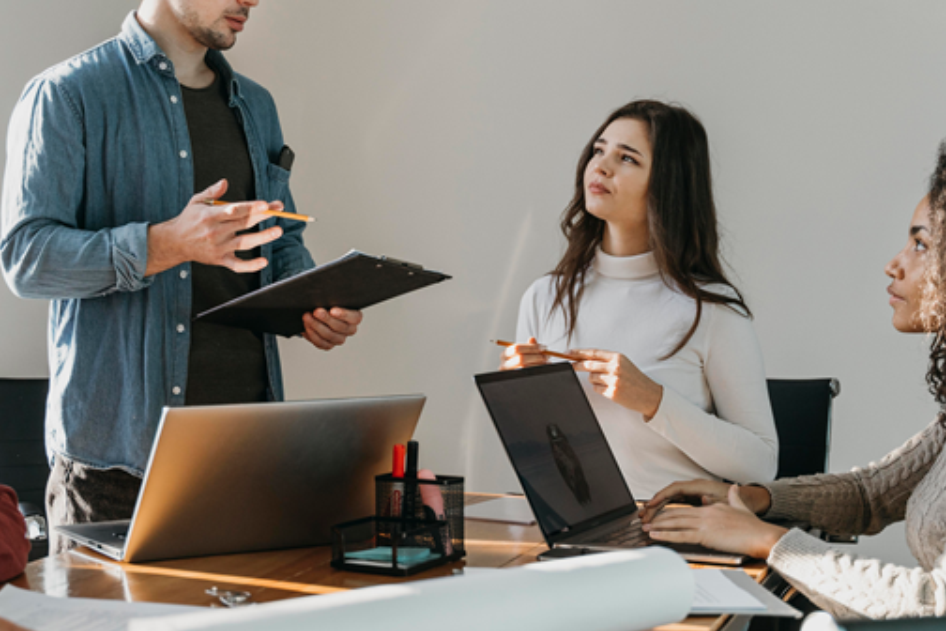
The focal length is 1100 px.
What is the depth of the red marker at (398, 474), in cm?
144.0
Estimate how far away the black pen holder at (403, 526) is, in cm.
140.7
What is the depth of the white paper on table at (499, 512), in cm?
179.4
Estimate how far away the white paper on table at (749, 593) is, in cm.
121.0
